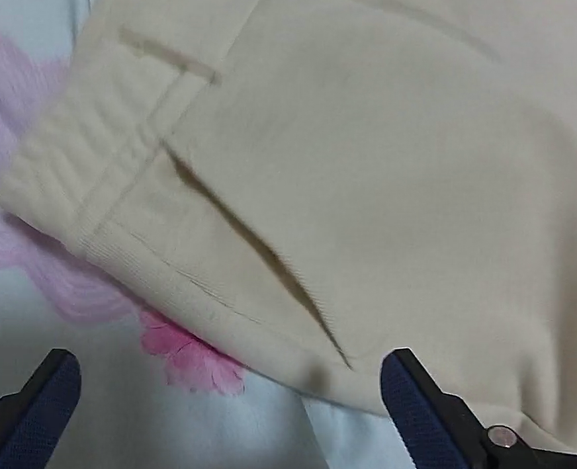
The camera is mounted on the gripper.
[INFO] the point at x=487, y=141 camera distance (cm): 18.3
[INFO] measured depth of the point at x=450, y=235 (cm): 17.5
[INFO] depth reading for the point at x=355, y=173 (cm): 16.5
[INFO] the point at x=561, y=247 range from camera (cm): 18.5
[INFO] measured distance the point at x=202, y=345 to the point at x=561, y=247 (cm): 18.8
[INFO] line length the point at x=355, y=173 to the point at x=487, y=141 (cm): 7.7
[INFO] measured depth of the point at x=202, y=345 (cm): 13.9
[INFO] the point at x=220, y=104 depth (cm): 14.9
